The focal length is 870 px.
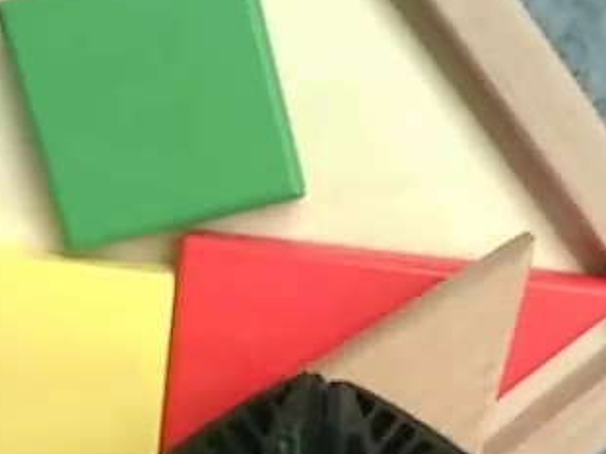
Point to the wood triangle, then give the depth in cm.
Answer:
(441, 336), 12.3 cm

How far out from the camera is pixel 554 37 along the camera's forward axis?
130mm

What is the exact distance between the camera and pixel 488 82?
0.124m

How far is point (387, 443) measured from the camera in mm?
107

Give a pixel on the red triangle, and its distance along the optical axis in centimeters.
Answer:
(247, 315), 12.9 centimeters

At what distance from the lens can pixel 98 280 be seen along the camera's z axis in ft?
0.421

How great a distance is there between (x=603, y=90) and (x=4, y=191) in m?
0.091

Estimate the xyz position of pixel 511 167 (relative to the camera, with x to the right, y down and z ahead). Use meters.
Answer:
(0.032, -0.009, 0.130)

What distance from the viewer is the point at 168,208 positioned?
125 mm

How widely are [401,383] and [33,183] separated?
61mm

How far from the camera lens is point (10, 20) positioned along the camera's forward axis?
122mm

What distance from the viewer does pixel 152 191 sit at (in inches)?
4.92

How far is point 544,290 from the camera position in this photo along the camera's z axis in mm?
128

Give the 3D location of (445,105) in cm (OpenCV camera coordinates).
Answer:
(2.1, -1.8, 13.0)

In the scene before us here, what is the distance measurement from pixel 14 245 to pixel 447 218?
6.5cm

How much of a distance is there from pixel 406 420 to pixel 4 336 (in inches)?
2.36

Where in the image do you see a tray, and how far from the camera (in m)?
(515, 99), 0.123 m
